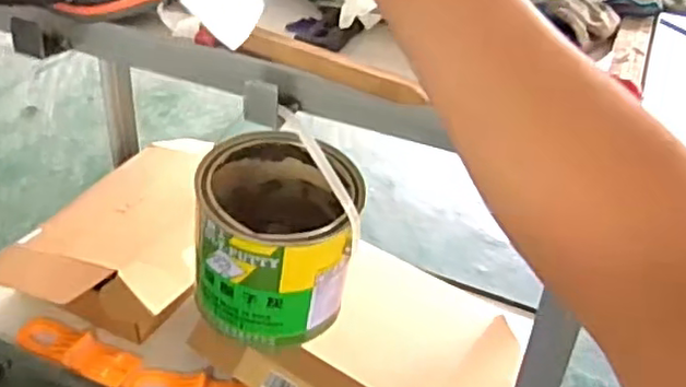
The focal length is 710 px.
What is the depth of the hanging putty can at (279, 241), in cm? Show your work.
Edge pixels: (279, 105), (279, 345)
Real size ~ 24.4 cm
Size in the image = 345 - 105 = 240 px
Depth = focal length * real size / size in the image = 710 * 24.4 / 240 = 72.2 cm
